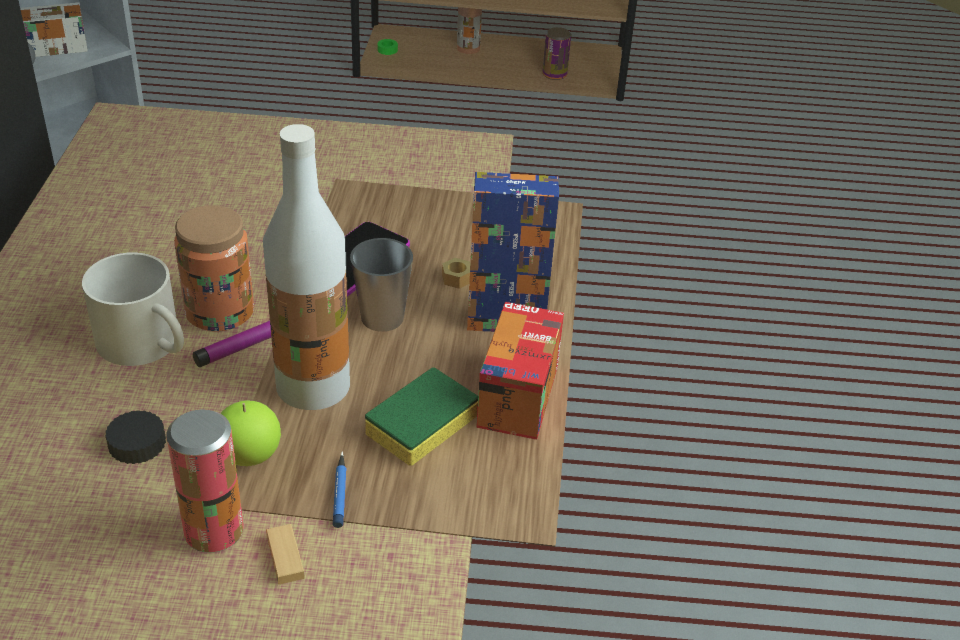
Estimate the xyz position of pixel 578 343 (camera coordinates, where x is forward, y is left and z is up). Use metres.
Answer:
(2.347, -0.194, -0.046)

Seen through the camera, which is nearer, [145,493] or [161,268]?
[145,493]

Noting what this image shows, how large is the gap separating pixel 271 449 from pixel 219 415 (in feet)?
0.410

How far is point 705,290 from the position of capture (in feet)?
8.183

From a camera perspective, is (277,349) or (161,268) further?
(161,268)

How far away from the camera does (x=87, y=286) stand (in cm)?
123.0

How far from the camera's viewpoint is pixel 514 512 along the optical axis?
111.5 centimetres

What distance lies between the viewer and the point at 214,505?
102.3 cm

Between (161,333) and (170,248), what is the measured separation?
192 mm

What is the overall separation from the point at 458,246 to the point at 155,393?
40.5 centimetres

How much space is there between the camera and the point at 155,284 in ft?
4.194

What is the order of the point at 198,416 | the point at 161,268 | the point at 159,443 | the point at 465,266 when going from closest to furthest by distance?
1. the point at 198,416
2. the point at 159,443
3. the point at 161,268
4. the point at 465,266

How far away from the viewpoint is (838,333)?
7.893ft

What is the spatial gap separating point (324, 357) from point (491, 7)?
198.2 cm

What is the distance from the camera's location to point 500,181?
3.962ft

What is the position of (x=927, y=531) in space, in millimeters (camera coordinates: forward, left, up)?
(2017, -757, -358)

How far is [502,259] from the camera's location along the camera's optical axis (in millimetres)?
1246

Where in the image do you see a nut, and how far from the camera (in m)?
[456, 273], 1.360 m

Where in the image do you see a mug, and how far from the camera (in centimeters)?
[135, 321], 121.1 centimeters
